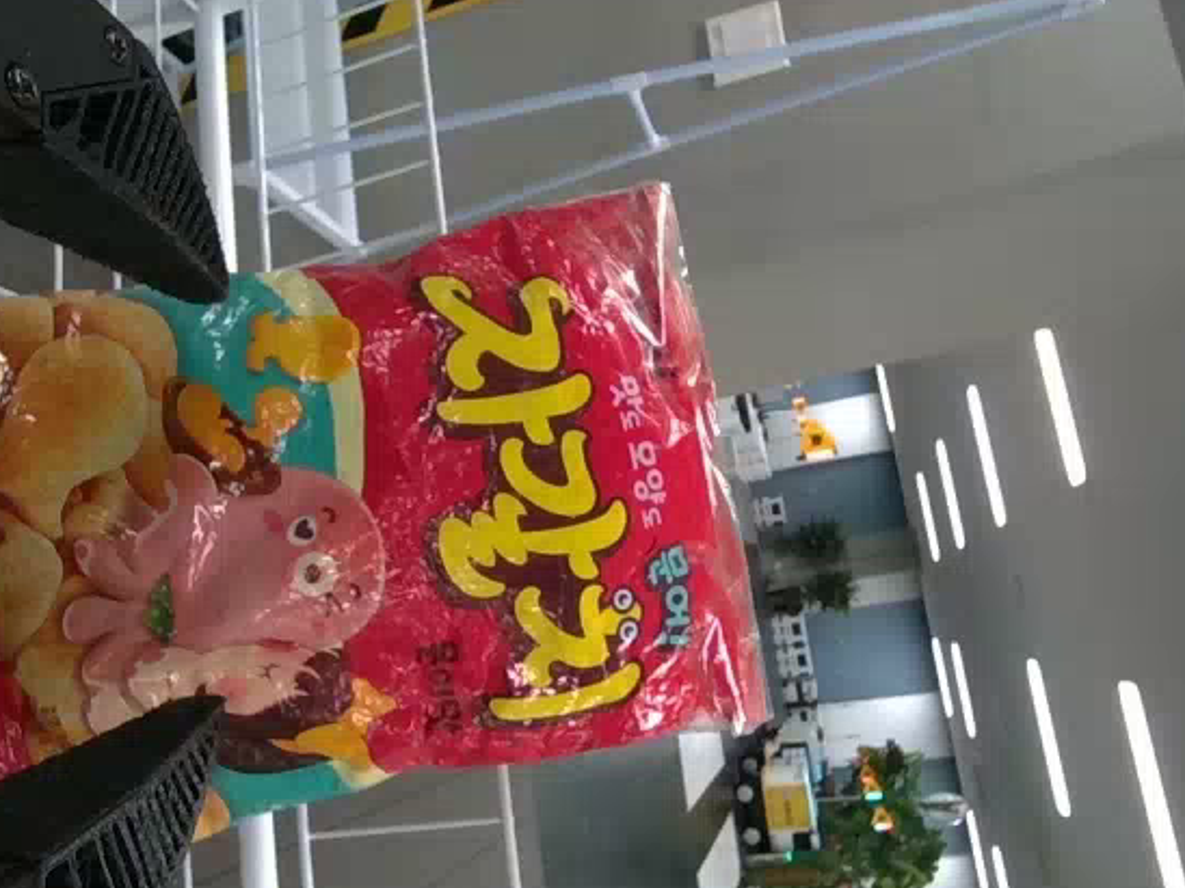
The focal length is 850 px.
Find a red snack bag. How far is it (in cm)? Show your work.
Location: (401, 506)
Edge pixels: (278, 272), (344, 789)
Apparent size = sqrt((344 - 278)^2 + (789 - 272)^2) = 521 px
Real size: about 14.0 cm
Depth = focal length * real size / apparent size = 850 * 14.0 / 521 = 22.8 cm
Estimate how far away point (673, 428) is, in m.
0.250
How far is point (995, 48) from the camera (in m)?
1.224
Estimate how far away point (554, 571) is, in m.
0.226
